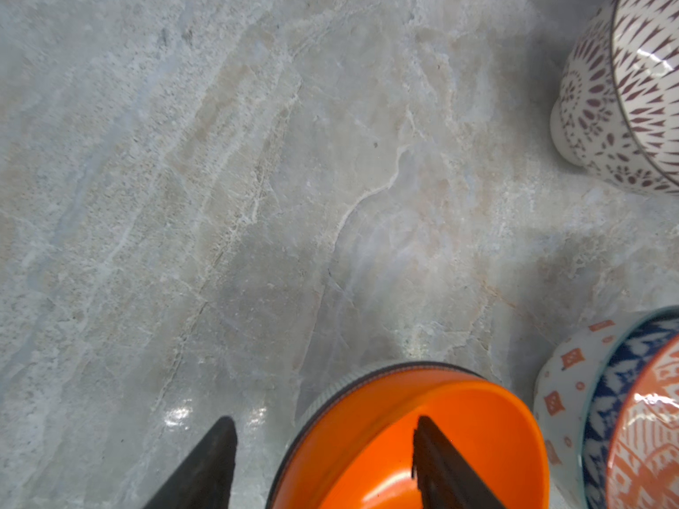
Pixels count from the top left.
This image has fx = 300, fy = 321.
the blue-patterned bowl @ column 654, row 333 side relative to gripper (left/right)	right
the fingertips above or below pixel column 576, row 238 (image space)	below
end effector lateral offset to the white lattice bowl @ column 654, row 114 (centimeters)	right by 20.7
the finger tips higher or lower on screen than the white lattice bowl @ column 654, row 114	lower
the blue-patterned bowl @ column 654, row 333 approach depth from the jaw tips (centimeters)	3.6
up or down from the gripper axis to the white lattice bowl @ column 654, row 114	up
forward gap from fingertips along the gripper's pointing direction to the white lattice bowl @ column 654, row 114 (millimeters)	139
